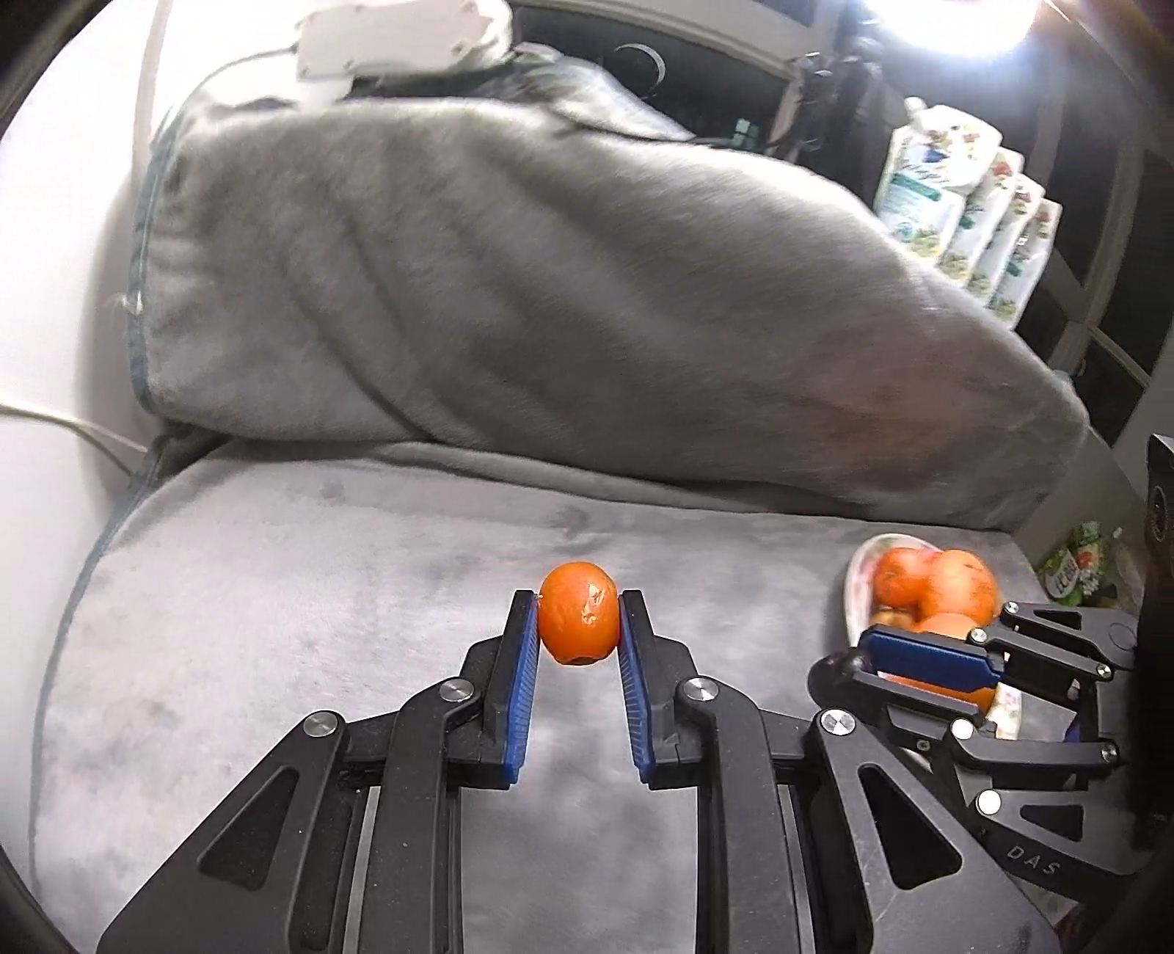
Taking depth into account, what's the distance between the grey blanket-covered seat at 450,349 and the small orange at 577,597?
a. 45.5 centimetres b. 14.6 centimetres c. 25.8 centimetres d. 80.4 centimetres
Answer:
b
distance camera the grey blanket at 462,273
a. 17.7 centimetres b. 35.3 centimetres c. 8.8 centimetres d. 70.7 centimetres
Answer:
a
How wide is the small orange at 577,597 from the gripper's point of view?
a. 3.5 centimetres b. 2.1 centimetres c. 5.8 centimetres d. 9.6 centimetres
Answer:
b
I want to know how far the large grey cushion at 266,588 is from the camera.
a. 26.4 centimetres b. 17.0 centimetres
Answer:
b
